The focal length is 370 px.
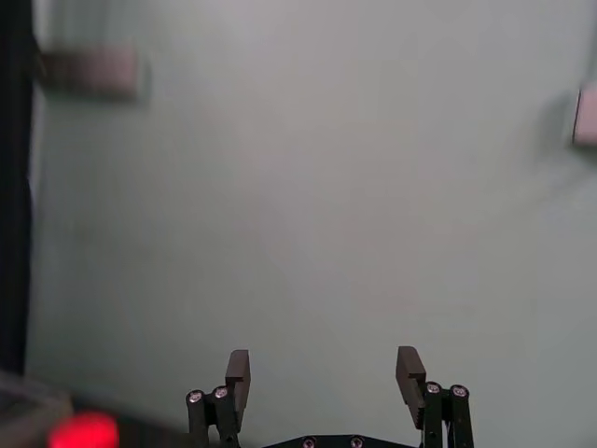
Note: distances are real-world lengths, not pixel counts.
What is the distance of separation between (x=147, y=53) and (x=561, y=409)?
3.388ft

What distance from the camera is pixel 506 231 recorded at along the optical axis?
633 mm

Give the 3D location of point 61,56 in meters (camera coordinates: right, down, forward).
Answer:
(-0.495, -0.352, 0.761)

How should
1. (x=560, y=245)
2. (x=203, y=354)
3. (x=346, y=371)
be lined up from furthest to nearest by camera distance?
1. (x=203, y=354)
2. (x=346, y=371)
3. (x=560, y=245)

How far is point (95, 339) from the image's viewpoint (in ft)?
2.682

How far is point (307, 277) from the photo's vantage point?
0.711 metres

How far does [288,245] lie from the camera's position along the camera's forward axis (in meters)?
0.717

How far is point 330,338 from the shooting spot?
70.6cm

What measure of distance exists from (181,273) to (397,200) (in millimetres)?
461

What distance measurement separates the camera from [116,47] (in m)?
0.781

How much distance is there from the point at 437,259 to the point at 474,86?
0.309 m

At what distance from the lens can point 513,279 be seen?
0.634 m

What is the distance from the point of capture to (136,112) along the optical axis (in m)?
0.776

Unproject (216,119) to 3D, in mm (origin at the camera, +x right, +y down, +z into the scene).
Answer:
(-163, -213, 738)

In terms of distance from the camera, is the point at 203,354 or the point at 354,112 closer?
the point at 354,112

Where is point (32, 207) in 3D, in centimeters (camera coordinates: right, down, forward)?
(-60.1, -3.9, 82.3)

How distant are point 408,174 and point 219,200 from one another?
1.209ft

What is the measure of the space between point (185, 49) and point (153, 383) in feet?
2.330

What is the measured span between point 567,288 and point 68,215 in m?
1.005

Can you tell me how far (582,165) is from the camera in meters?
0.605

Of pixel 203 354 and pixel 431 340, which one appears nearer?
pixel 431 340

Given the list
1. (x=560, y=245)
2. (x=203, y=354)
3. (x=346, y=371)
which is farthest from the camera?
(x=203, y=354)

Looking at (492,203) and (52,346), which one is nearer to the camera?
(492,203)
